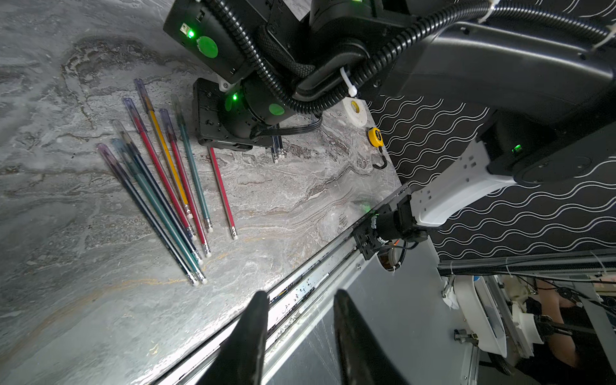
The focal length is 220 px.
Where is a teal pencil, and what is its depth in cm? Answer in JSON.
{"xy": [174, 98], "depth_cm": 32.3}
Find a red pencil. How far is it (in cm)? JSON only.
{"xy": [212, 155], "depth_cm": 33.1}
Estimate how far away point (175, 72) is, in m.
0.340
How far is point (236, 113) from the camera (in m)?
0.243
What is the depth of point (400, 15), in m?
0.146
